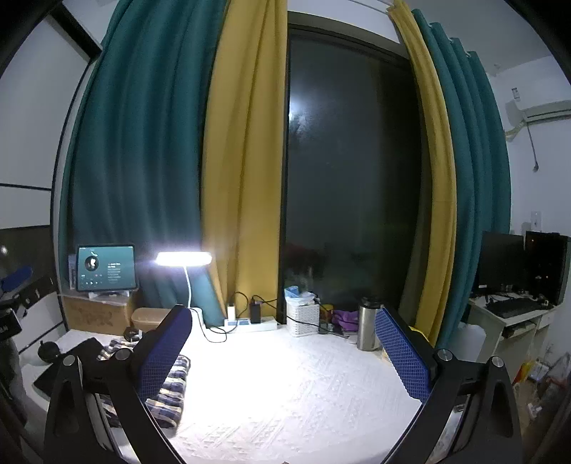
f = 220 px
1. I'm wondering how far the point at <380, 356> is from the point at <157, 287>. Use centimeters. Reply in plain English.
As the crow flies, the point at <157, 287> to the point at <380, 356> is 77.0 cm.
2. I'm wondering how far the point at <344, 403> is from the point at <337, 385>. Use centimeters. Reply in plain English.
As the crow flies, the point at <337, 385> to the point at <344, 403> is 6.7 cm.
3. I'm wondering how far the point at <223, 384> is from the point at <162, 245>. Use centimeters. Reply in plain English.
As the crow flies, the point at <162, 245> to the point at <223, 384> is 47.5 cm.
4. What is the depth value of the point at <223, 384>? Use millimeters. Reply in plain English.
From where the picture was taken, the point at <223, 384> is about 452 mm away.
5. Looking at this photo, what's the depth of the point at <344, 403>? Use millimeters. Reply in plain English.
Measured from the camera, the point at <344, 403> is 390 mm away.
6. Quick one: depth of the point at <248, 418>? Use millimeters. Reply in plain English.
The depth of the point at <248, 418> is 346 mm.
